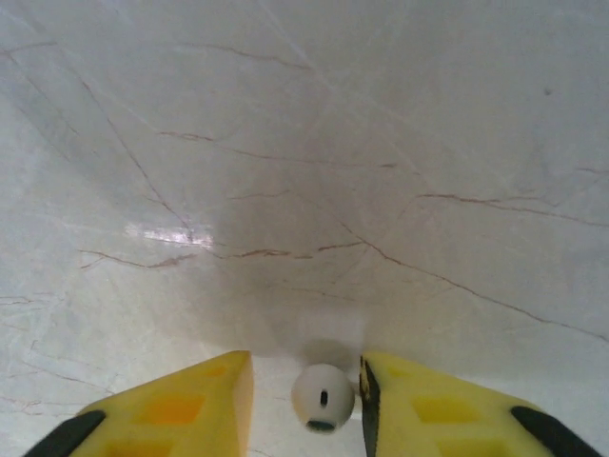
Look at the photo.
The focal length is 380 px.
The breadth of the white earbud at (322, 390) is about 1.5 centimeters.
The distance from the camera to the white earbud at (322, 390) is 8.8 centimeters.
